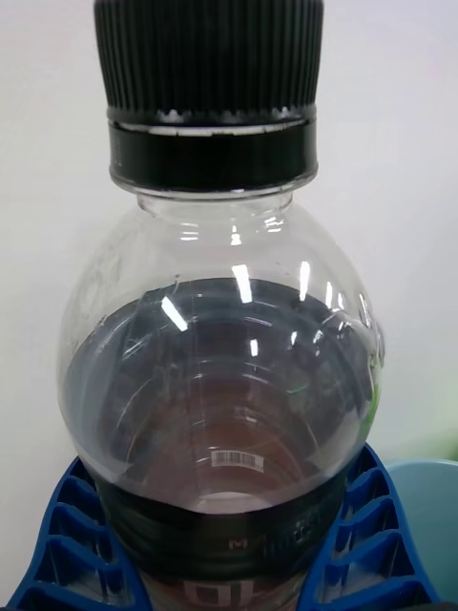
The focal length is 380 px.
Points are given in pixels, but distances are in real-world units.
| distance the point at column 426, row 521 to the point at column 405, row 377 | 13.1 centimetres. |
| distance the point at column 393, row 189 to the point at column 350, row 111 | 5.6 centimetres. |
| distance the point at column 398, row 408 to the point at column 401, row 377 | 3.0 centimetres. |
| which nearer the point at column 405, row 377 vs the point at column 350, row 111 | The point at column 350, row 111. |
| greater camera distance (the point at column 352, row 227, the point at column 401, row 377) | The point at column 401, row 377. |
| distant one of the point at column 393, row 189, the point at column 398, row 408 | The point at column 398, row 408. |
